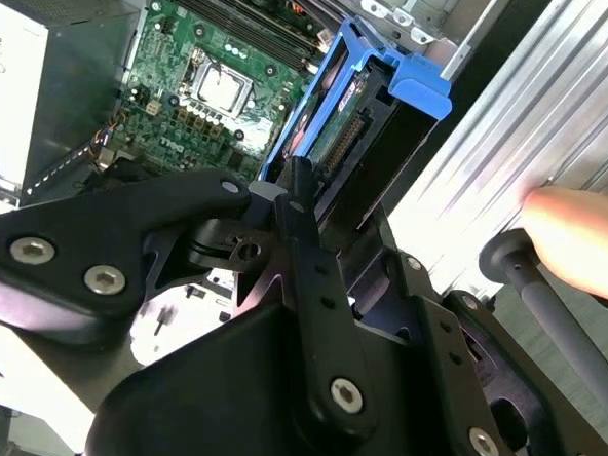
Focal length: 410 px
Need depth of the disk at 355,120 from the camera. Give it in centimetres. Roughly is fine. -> 13 centimetres
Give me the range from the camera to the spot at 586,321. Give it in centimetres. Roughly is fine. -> 169 centimetres
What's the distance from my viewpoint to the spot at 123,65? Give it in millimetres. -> 402 millimetres
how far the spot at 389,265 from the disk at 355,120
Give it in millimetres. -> 48 millimetres
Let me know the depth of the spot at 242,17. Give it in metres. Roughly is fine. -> 0.36 metres
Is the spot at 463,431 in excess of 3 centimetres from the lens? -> yes
